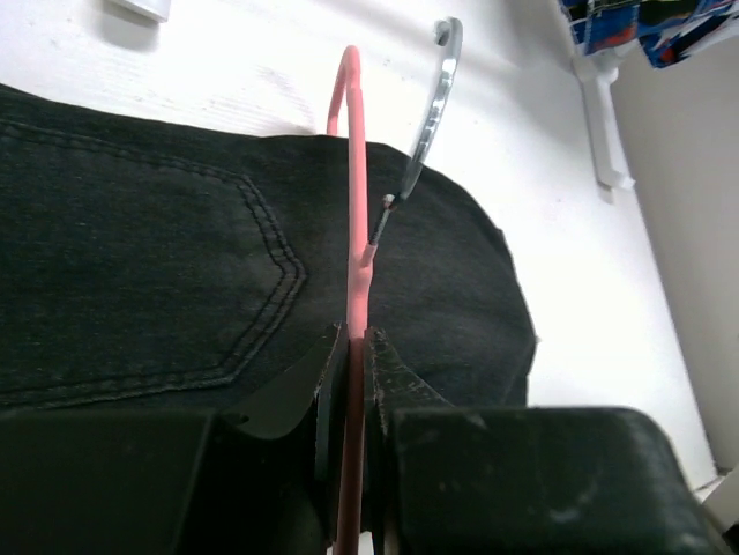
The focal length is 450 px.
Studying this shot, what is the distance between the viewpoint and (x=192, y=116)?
264 millimetres

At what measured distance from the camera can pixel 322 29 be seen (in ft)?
1.133

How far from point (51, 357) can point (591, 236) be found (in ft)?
1.588

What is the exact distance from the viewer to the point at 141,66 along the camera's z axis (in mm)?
256

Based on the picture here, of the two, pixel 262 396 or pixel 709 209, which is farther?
pixel 709 209

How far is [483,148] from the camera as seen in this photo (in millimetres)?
419

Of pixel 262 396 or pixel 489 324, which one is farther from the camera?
pixel 489 324

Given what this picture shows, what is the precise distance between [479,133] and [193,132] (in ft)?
0.905

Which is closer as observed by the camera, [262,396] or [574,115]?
[262,396]

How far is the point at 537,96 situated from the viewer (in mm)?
504

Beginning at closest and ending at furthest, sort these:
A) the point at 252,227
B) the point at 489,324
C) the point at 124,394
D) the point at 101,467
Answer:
the point at 101,467, the point at 124,394, the point at 252,227, the point at 489,324

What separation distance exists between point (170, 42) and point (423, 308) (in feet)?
0.721

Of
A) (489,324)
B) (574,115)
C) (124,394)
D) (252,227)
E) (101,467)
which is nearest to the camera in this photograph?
(101,467)

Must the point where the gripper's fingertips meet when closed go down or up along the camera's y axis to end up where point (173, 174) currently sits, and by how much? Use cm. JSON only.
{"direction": "up", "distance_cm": 7.1}

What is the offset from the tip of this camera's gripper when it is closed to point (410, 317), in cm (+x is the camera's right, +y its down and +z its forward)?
(2.7, 0.2, 10.2)

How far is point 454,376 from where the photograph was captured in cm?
25.3

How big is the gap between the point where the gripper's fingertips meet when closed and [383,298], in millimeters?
98

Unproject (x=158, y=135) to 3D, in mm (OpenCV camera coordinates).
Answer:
(-107, -74, 225)

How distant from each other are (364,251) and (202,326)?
0.097 m

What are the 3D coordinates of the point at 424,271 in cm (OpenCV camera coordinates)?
(3.1, -0.8, 26.9)

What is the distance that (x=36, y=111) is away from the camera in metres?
0.198

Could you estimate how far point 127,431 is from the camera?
0.033 metres

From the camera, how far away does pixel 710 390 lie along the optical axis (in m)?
0.551

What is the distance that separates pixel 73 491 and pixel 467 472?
2.7cm

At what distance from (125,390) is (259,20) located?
261 millimetres

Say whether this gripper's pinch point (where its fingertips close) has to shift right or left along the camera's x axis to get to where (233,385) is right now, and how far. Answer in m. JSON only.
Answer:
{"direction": "left", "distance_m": 0.060}

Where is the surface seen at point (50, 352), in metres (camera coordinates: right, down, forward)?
(-0.129, 0.027, 0.179)
